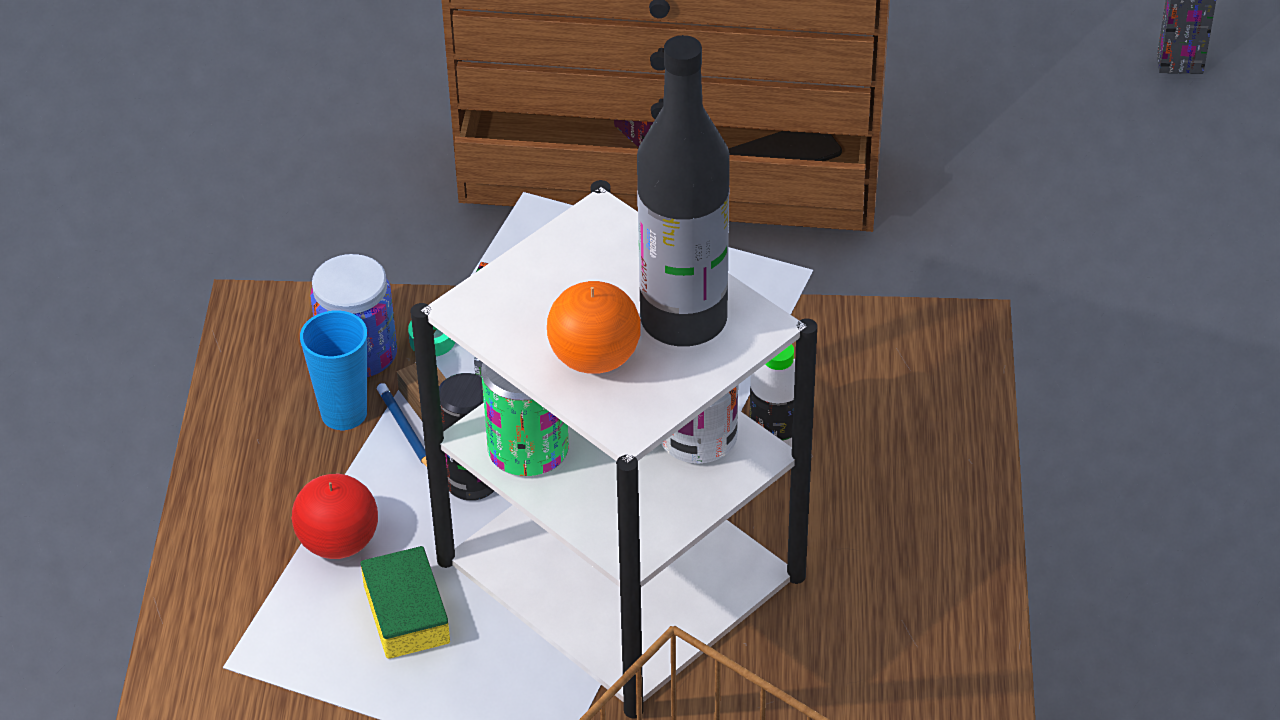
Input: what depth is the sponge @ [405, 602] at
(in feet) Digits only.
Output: 8.4
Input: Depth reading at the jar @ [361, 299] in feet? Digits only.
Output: 9.0
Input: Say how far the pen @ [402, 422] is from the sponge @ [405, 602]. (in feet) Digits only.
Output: 0.8
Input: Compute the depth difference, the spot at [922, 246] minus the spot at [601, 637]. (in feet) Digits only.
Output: 4.3
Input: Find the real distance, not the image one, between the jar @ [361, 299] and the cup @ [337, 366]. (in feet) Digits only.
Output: 0.3
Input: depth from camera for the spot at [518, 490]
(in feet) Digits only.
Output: 8.1
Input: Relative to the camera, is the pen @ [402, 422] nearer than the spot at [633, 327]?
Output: no
